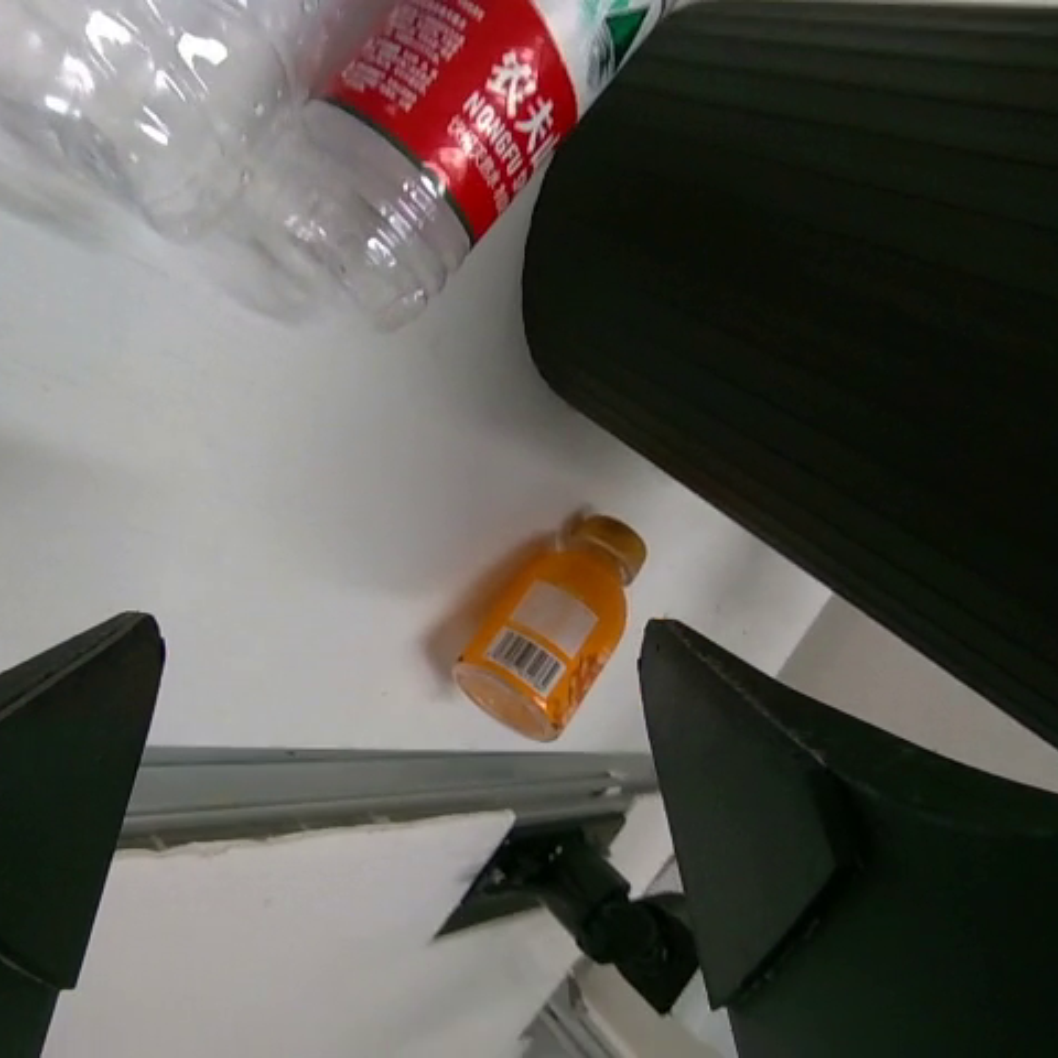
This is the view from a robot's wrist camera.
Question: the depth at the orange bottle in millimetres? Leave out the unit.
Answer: 418

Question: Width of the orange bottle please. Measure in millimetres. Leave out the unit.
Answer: 59

